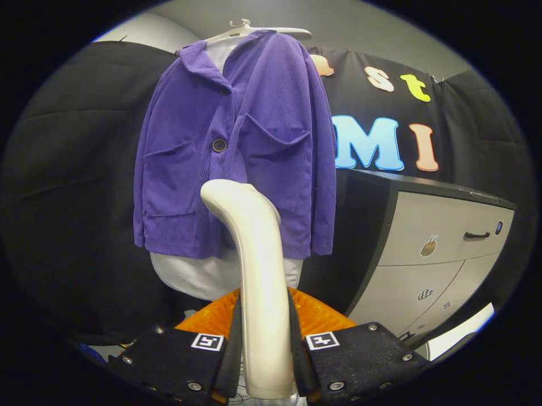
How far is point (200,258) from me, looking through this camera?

30.0 centimeters

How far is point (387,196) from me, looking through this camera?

24.7 centimeters

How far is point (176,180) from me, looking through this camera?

30.0 centimeters

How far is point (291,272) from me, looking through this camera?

28.4 centimeters

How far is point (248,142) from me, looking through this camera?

26.2 centimeters

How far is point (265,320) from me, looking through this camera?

8.9 centimeters

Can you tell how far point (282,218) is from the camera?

28.4 centimeters

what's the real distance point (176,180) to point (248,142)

15.1 centimeters

